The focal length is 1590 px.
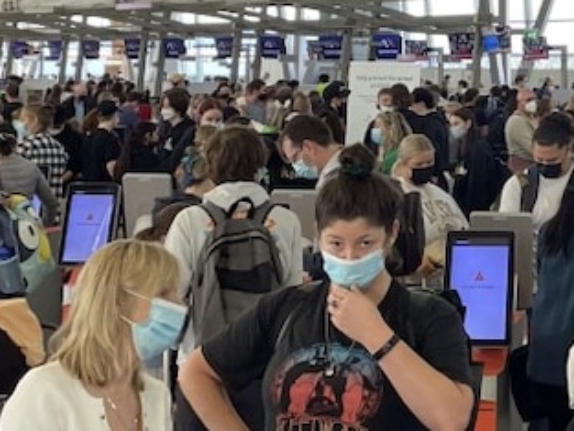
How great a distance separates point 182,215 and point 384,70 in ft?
25.3

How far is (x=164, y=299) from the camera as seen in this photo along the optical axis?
3.28 m

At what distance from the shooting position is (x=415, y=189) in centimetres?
735

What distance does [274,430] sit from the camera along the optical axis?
335 cm

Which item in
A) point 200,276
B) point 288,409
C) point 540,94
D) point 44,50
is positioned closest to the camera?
point 288,409

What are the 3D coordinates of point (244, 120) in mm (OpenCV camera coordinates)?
(-311, -704, 11871)

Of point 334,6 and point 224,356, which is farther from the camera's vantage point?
point 334,6

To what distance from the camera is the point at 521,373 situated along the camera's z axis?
6377mm

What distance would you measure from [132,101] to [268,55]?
9058 mm

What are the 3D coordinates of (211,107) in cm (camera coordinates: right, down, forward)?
(-55, -79, 1182)

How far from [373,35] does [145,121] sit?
23.4 ft

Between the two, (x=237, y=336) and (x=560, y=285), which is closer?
(x=237, y=336)

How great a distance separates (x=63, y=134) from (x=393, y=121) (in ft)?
17.9

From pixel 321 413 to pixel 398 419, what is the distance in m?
0.16

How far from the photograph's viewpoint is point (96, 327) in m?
2.98

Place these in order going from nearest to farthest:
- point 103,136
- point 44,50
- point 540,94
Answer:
point 103,136 → point 540,94 → point 44,50

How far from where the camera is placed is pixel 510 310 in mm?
6529

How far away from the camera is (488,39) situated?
2668 centimetres

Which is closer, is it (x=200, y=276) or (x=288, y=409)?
(x=288, y=409)

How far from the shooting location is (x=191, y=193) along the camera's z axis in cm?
644

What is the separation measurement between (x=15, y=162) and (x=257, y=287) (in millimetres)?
4652

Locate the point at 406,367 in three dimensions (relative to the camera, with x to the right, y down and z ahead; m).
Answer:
(0.24, 0.31, 3.18)

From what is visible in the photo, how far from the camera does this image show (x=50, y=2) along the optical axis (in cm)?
2430
